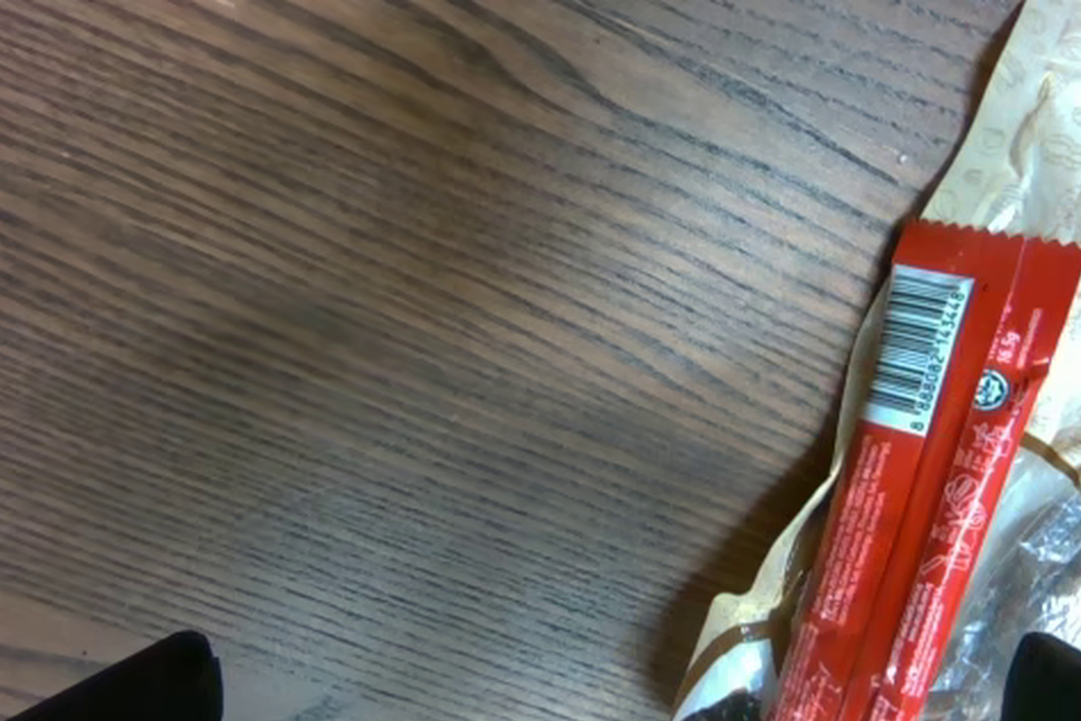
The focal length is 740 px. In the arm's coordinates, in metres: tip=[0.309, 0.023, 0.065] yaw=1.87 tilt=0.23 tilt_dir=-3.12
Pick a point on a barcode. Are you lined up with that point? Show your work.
Barcode: at (927, 295)
Going straight down, the gripper lands at: (577, 485)
Offset right in the image ≈ 0.070 m
Offset up in the image ≈ 0.043 m
Image right, in the arm's axes = (cos(yaw), sin(yaw)) = (cos(1.87), sin(1.87)) = (-0.295, 0.956)
Image up, in the arm's axes = (-sin(yaw), cos(yaw)) = (-0.956, -0.295)
Move = offset right × image right + offset up × image up = 0.070 × (-0.295, 0.956) + 0.043 × (-0.956, -0.295) = (-0.062, 0.054) m
Target = tip + move = (0.309, 0.023) + (-0.062, 0.054) = (0.247, 0.077) m
Length of the move = √((-0.062)² + 0.054²) = 0.082 m
Lined up (within 0.02 m)? 0.082 ≥ 0.02, so no
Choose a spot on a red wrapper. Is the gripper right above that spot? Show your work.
Red wrapper: at (981, 288)
Going straight down, the gripper lands at: (577, 485)
Offset right in the image ≈ 0.079 m
Offset up in the image ≈ 0.045 m
Image right, in the arm's axes = (cos(yaw), sin(yaw)) = (cos(1.87), sin(1.87)) = (-0.295, 0.956)
Image up, in the arm's axes = (-sin(yaw), cos(yaw)) = (-0.956, -0.295)
Move = offset right × image right + offset up × image up = 0.079 × (-0.295, 0.956) + 0.045 × (-0.956, -0.295) = (-0.066, 0.062) m
Target = tip + move = (0.309, 0.023) + (-0.066, 0.062) = (0.243, 0.085) m
Length of the move = √((-0.066)² + 0.062²) = 0.091 m
Lined up (within 0.02 m)? 0.091 ≥ 0.02, so no
